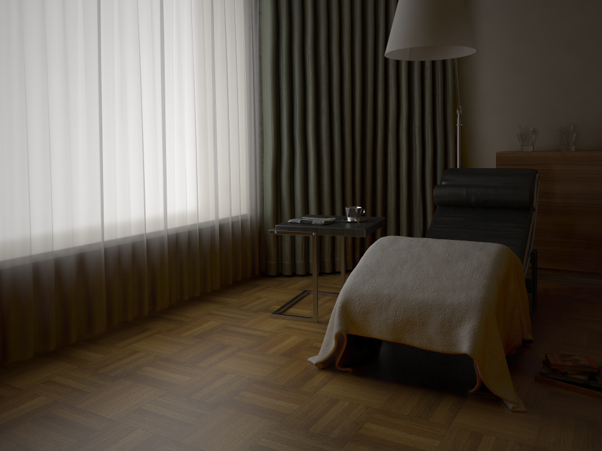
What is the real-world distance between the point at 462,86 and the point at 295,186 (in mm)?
1646

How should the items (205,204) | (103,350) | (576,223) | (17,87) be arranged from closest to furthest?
1. (17,87)
2. (103,350)
3. (205,204)
4. (576,223)

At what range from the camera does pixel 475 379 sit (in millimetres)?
2307

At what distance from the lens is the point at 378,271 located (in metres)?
2.38

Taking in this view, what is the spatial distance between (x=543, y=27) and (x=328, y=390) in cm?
330

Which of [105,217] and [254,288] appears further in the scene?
[254,288]

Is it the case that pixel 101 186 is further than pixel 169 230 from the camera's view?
No

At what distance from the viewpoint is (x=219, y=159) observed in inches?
142

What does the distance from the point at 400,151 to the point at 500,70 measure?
1.02 metres

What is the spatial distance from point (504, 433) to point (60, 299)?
198 cm

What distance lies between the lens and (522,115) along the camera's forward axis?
4217mm

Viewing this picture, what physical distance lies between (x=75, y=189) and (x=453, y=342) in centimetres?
184

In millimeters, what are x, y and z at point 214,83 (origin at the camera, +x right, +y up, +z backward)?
(-549, 907, -3443)

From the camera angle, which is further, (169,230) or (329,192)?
(329,192)

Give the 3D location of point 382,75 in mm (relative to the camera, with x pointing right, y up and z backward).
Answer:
(620, 1135, -4093)

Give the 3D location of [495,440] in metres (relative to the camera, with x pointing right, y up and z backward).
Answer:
(0.63, -0.69, -1.85)

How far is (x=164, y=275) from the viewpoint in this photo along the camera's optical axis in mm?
3185

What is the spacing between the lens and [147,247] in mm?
3102

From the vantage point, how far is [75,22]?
2.55 meters

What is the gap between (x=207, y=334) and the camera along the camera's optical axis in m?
2.88

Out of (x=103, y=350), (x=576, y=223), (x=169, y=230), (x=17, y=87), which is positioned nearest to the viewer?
(x=17, y=87)

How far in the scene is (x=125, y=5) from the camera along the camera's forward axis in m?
2.81

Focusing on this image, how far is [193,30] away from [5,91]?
4.36 ft
